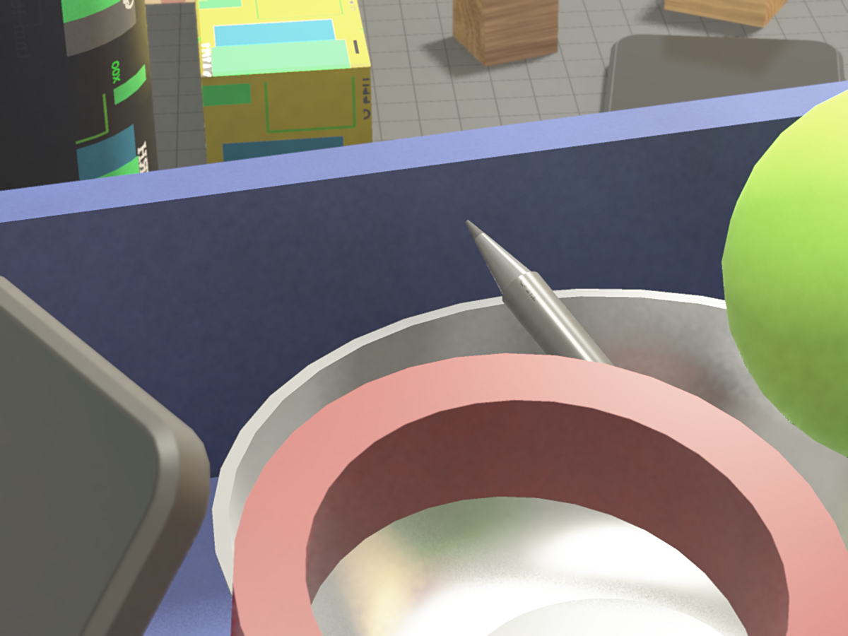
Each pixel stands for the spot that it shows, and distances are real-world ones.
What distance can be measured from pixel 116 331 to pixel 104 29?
10.3 centimetres

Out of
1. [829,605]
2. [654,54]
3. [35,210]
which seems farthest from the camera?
[654,54]

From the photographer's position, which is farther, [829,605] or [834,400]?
[834,400]

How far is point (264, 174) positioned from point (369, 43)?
23.7cm

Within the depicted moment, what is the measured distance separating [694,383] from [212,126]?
0.187m

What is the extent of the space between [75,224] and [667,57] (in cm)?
26.3

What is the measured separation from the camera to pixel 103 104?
0.588m

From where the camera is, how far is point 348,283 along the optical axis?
0.516 metres

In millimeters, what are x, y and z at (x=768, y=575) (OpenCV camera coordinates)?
(56, 42, 383)

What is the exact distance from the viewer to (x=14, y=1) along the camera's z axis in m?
0.563

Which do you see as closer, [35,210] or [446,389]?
[446,389]

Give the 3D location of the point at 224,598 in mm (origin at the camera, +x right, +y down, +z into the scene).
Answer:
(-42, 59, 497)

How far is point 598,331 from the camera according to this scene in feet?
1.648

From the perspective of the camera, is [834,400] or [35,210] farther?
[35,210]

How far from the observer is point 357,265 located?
515 mm

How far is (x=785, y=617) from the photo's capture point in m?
0.372

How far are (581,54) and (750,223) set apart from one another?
30.6 cm

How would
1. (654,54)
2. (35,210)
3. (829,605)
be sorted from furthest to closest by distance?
1. (654,54)
2. (35,210)
3. (829,605)

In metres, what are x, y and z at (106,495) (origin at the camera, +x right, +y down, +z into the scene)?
(-0.038, 0.021, 0.281)

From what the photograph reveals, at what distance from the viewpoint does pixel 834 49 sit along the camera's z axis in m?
0.707

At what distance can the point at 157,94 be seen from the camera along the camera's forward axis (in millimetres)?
706

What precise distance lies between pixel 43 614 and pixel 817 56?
46.5 cm

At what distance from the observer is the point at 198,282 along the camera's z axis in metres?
0.507
